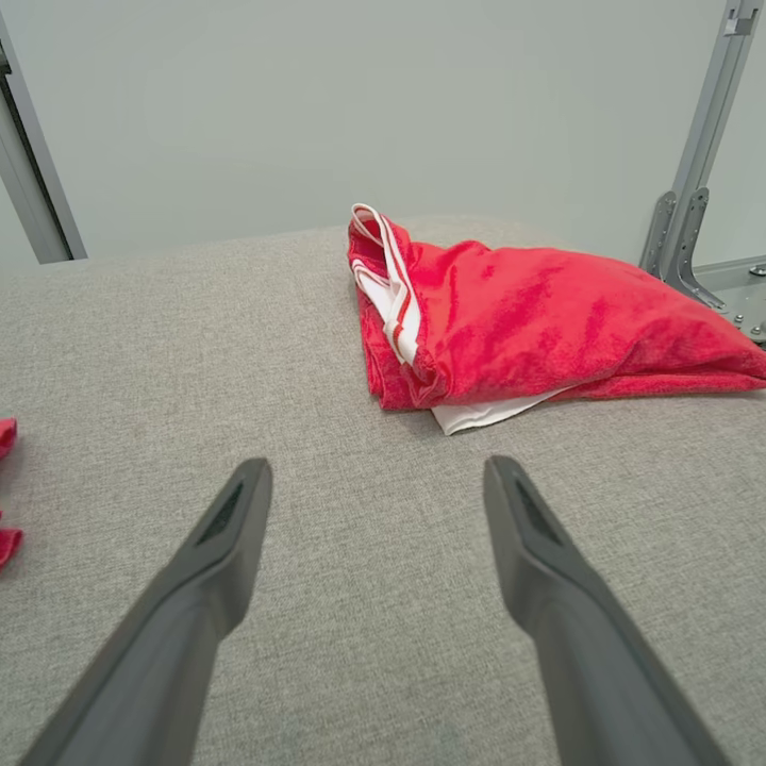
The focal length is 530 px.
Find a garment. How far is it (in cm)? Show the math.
Position in the image: (508, 328)
Edge pixels: (359, 308), (736, 391)
Apparent size = sqrt((736 - 359)**2 + (391 - 308)**2) = 386 px
Actual size ~ 19.9 cm
Depth = focal length * actual size / apparent size = 530 * 19.9 / 386 = 27.3 cm
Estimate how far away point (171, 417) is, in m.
0.242
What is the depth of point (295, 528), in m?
0.197
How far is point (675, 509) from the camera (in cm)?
20.6
